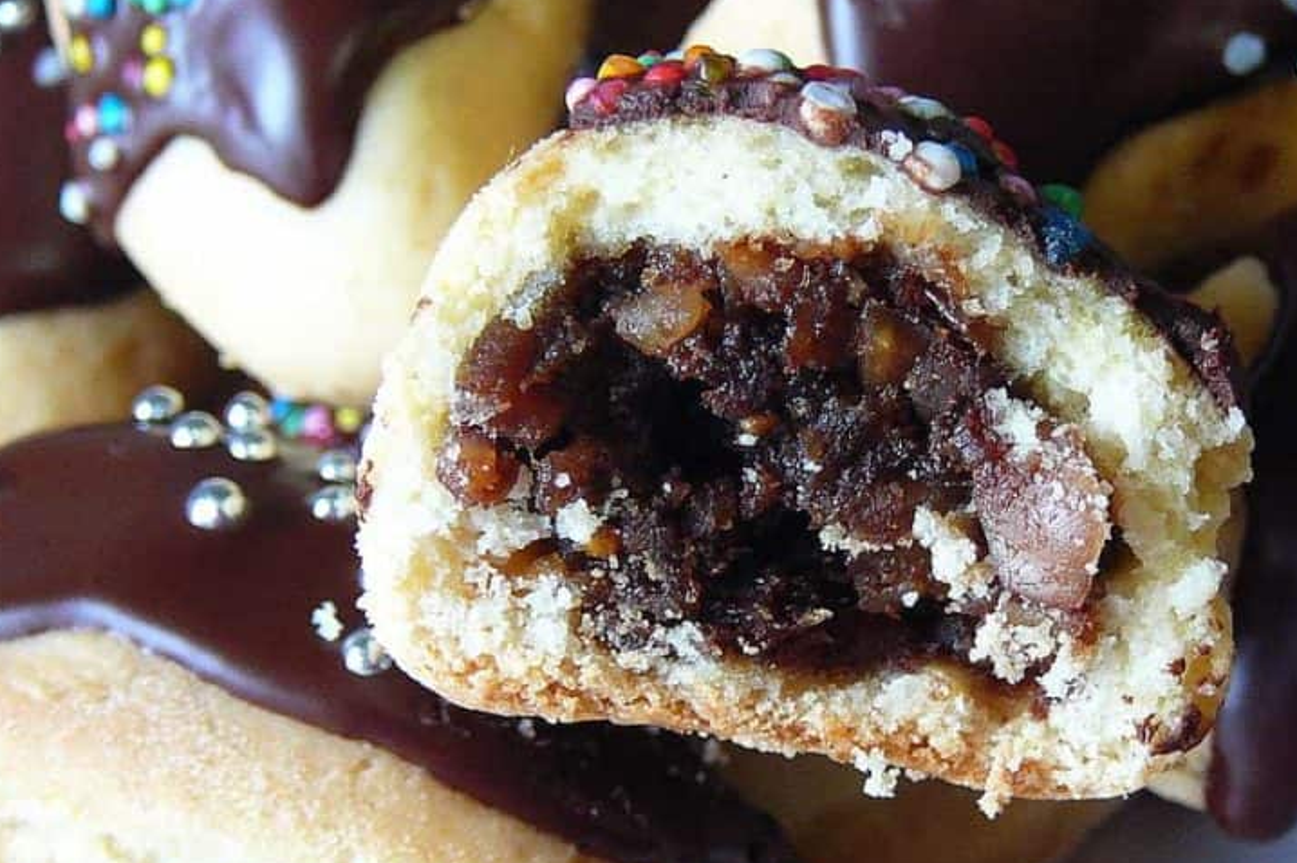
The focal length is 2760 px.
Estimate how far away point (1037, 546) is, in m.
0.11
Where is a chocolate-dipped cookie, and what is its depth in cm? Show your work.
Position in the image: (806, 443)
Endpoints: (414, 324), (1222, 567)
Span in the image = √((1222 - 414)² + (567 - 324)²) = 844 px
True span ≈ 3.4 cm
Distance from the camera = focal length × true span / span in the image = 2760 × 3.4 / 844 = 11.1 cm
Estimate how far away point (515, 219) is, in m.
0.11
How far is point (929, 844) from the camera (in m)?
0.15
